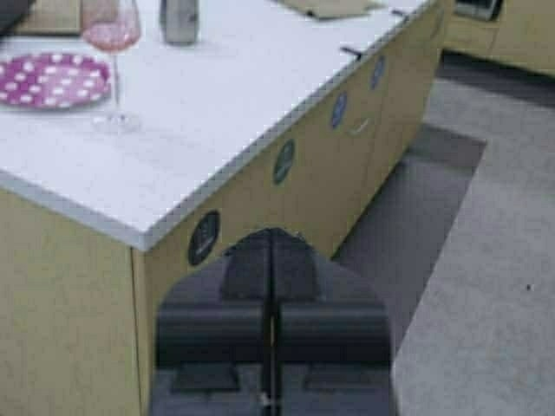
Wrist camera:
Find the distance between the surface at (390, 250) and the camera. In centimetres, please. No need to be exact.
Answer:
201 cm
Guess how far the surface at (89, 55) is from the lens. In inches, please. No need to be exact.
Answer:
41 in
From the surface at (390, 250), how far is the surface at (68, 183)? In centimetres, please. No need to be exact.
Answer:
145 cm
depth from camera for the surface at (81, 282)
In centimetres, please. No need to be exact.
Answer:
84 cm
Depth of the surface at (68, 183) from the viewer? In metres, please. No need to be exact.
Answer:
0.73 m
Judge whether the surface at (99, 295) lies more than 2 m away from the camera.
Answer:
no
